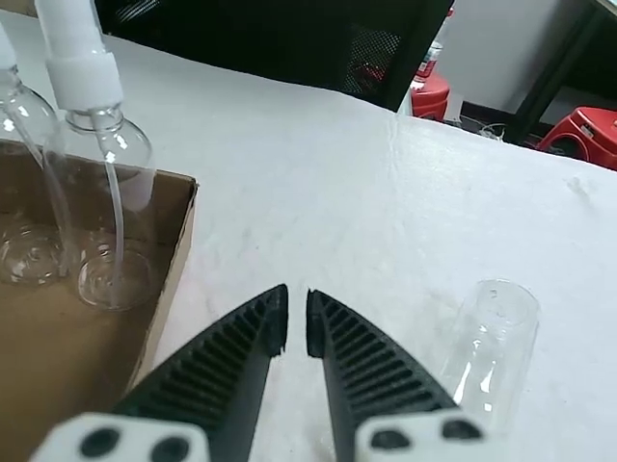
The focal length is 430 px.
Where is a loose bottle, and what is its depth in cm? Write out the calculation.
Position in the image: (487, 351)
Edges: (457, 342), (529, 364)
Span in pixels = √((529 − 457)² + (364 − 342)²) = 75 px
Actual span ≈ 4.4 cm
Depth = focal length × actual span ÷ span in pixels = 430 × 4.4 ÷ 75 = 25.2 cm
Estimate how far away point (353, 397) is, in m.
0.09
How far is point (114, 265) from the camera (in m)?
0.21
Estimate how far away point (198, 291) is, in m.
0.24
